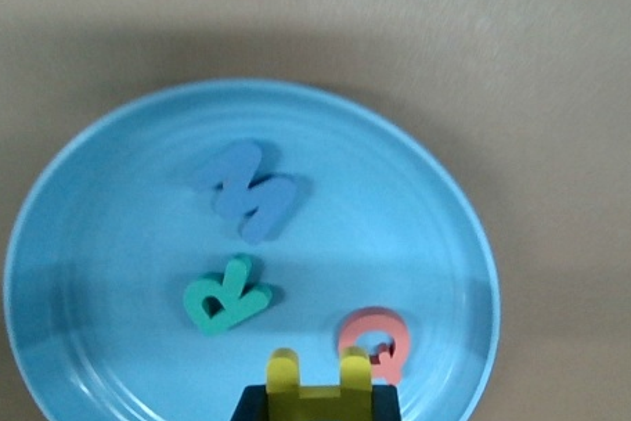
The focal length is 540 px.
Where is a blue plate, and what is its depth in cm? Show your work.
Pixel: (118, 227)
Endpoints: (4, 301), (486, 241)
Size in the image = √((486 - 4)² + (301 - 241)²) = 486 px
Physical size ≈ 18.8 cm
Depth = focal length · physical size / size in the image = 540 · 18.8 / 486 = 20.9 cm
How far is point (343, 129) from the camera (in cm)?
20.3
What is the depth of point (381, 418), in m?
0.138
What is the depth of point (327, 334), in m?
0.239
